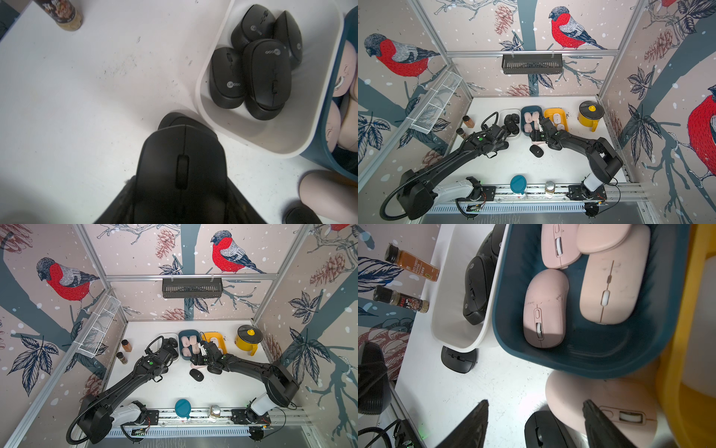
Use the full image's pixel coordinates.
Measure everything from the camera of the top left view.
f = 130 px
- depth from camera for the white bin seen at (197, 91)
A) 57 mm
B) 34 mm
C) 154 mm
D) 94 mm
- C)
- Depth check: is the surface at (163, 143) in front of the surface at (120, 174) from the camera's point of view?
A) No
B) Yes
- B)
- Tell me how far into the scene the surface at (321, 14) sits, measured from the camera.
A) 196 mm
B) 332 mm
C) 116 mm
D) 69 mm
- A)
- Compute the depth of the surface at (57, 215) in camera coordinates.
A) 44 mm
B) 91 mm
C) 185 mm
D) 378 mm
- C)
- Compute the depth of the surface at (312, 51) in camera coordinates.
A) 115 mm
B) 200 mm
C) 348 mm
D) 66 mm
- B)
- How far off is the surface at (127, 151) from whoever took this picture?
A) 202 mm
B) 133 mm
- A)
